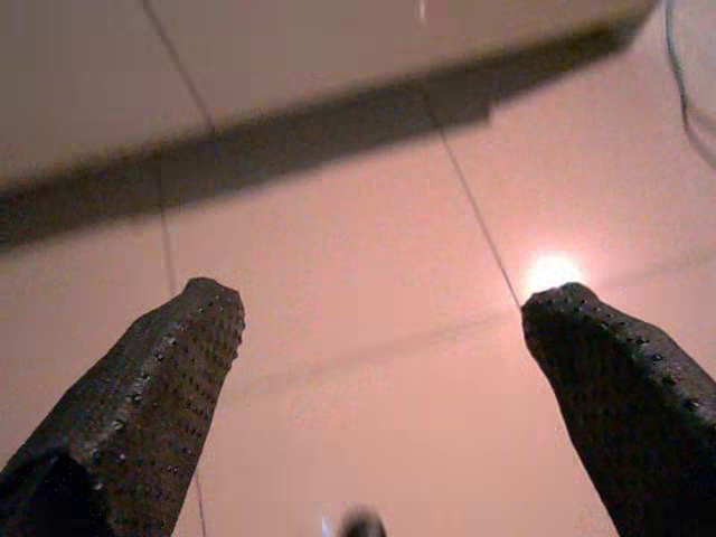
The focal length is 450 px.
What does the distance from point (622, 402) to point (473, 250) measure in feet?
2.474

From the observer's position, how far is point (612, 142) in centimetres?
86.7

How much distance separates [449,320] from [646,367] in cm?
70.1

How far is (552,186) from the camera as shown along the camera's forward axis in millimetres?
841

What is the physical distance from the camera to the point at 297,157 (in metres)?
0.896

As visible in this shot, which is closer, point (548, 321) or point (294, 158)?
point (548, 321)

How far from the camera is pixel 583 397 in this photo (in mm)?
82

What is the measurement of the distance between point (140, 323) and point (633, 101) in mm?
1052

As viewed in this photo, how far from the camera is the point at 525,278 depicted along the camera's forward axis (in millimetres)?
787

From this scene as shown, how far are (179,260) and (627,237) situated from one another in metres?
0.817

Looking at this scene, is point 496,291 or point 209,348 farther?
point 496,291

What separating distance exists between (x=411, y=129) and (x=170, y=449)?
89.4 centimetres

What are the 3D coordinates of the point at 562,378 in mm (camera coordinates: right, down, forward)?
(40, 23, 89)

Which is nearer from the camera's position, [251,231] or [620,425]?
[620,425]

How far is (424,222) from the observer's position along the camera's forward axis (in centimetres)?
83.1

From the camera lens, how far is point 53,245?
876 millimetres

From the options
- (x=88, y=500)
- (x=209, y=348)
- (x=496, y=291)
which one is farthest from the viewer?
(x=496, y=291)

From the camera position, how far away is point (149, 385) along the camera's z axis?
0.213ft

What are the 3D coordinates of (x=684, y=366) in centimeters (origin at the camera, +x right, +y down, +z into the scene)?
(4.7, 1.5, 6.5)

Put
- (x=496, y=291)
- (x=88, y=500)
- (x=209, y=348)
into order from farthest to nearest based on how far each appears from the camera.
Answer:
(x=496, y=291), (x=209, y=348), (x=88, y=500)

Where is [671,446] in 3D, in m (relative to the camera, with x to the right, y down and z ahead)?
(0.042, 0.025, 0.061)

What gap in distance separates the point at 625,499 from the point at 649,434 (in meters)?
0.015

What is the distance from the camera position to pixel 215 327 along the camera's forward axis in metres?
0.087
